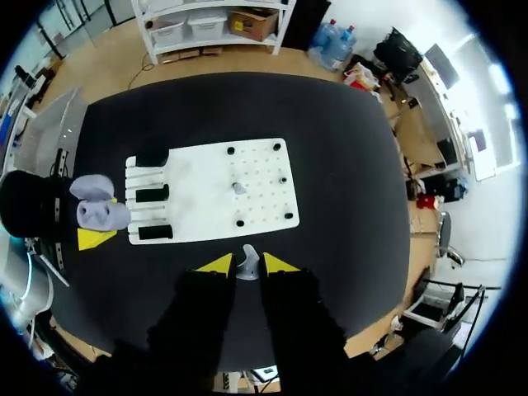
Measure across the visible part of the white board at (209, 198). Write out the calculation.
Physical size ≈ 15.5 cm
Endpoints: (203, 145), (215, 238)
Size in the image = √((215 − 203)² + (238 − 145)²) = 94 px
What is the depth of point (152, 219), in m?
0.252
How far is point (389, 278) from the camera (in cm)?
30.8
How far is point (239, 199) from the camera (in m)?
0.278
